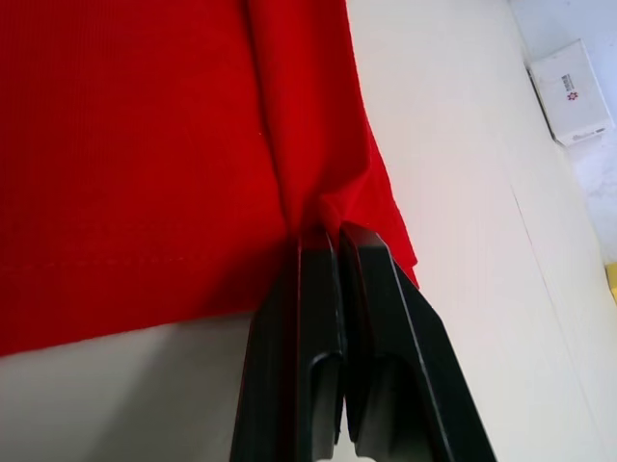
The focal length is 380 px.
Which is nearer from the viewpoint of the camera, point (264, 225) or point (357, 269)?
point (357, 269)

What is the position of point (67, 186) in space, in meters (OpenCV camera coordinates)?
(-0.045, -0.008, 0.070)

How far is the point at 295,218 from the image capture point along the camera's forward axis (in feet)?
0.331

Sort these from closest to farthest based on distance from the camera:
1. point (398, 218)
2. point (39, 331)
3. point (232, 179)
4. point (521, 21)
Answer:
1. point (39, 331)
2. point (232, 179)
3. point (398, 218)
4. point (521, 21)

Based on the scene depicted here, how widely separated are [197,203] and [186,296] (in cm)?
2.1

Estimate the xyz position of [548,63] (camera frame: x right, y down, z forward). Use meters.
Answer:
(0.334, -0.231, 0.520)

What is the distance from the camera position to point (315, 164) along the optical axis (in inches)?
4.39

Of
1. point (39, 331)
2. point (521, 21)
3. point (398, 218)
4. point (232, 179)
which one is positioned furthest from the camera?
point (521, 21)

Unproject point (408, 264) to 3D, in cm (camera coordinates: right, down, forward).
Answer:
(3.3, 1.2, 12.5)

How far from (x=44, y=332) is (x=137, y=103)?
5.0 cm

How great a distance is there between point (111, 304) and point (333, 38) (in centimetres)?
10.7

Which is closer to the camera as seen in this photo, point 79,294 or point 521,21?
point 79,294

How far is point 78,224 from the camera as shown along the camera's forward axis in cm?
6.9

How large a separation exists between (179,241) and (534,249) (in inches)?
10.94

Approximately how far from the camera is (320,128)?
0.385ft

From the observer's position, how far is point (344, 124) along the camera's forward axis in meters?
0.119

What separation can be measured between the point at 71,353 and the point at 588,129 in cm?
62.3

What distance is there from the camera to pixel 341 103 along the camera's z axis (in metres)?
0.122

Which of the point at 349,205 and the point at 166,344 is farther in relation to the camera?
the point at 349,205

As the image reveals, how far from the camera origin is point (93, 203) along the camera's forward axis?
0.072 metres

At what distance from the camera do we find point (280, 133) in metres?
0.107

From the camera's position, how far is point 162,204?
0.080 meters

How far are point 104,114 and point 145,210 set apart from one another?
22 mm
